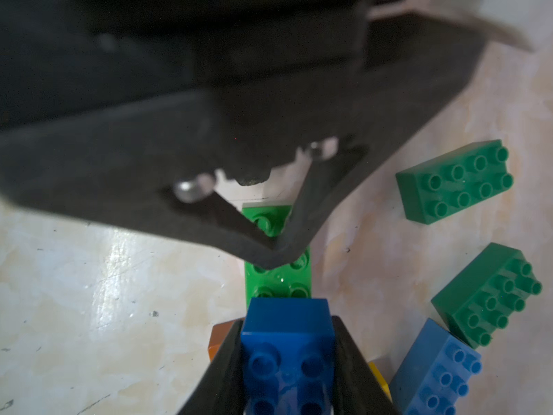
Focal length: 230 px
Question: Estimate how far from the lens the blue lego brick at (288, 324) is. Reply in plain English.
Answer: Close to 8.3 centimetres.

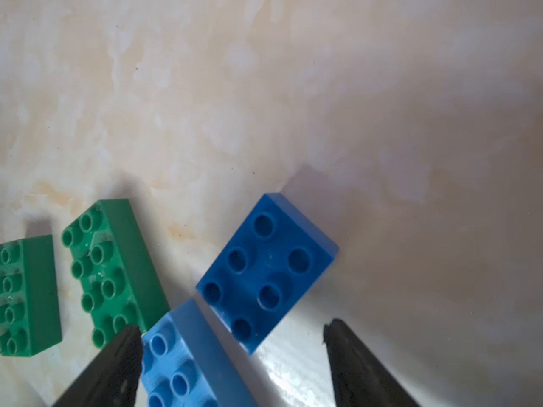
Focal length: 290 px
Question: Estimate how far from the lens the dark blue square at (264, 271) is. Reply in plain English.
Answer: Close to 10.9 centimetres.

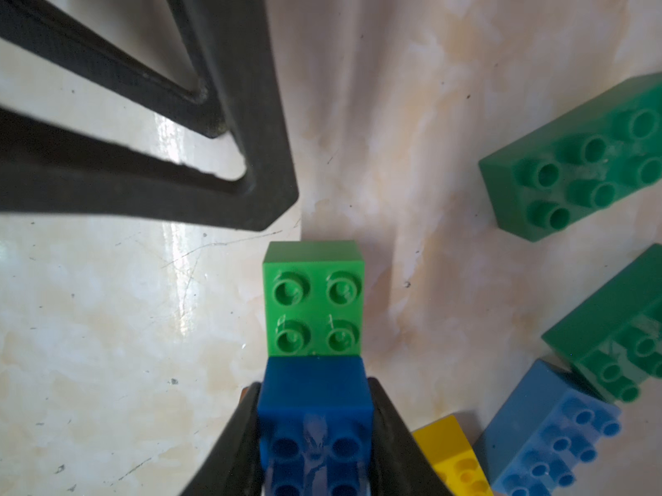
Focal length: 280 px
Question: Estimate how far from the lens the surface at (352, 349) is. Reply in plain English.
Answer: Close to 9.7 centimetres.

